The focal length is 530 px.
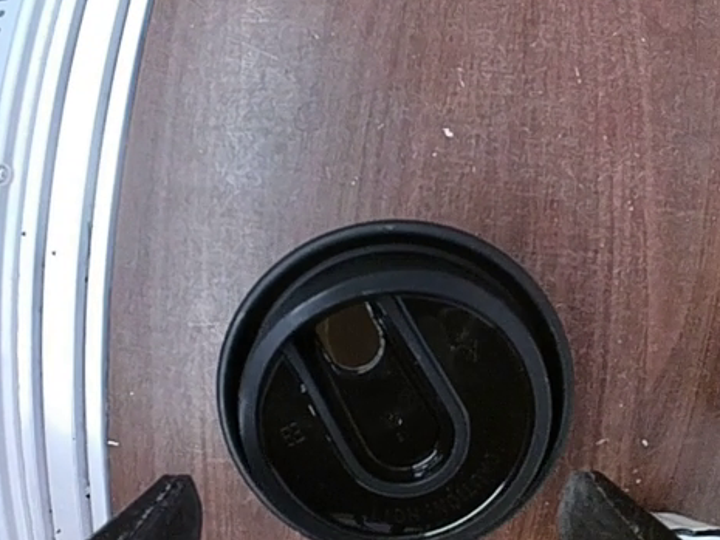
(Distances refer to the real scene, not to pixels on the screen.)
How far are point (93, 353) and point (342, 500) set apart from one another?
0.621ft

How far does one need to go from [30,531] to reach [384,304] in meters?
0.303

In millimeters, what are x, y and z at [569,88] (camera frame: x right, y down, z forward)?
(97, -83, 220)

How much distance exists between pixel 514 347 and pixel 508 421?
1.8 centimetres

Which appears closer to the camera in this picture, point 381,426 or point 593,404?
point 381,426

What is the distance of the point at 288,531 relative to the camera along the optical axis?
0.802 feet

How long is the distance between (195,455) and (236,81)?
0.601 feet

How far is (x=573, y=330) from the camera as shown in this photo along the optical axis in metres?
0.228

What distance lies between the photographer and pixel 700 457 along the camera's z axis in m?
0.227

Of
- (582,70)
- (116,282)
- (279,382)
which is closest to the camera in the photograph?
(279,382)

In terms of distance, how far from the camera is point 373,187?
229 mm

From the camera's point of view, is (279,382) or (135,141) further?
(135,141)

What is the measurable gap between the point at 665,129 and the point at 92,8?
30.1cm

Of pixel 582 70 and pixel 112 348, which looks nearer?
pixel 582 70

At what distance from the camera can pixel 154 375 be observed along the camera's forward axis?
24.3 centimetres

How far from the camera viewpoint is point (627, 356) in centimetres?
22.6

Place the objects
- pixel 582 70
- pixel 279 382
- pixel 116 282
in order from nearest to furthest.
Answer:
pixel 279 382 → pixel 582 70 → pixel 116 282

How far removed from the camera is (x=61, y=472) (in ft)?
0.824

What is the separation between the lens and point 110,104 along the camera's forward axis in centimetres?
23.5

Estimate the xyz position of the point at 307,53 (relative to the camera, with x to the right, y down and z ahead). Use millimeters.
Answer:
(-25, -99, 227)

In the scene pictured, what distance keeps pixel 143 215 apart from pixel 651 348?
0.253m

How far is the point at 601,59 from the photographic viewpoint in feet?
0.713

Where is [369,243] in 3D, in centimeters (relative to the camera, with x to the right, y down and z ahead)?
(0.2, -0.6, 11.6)
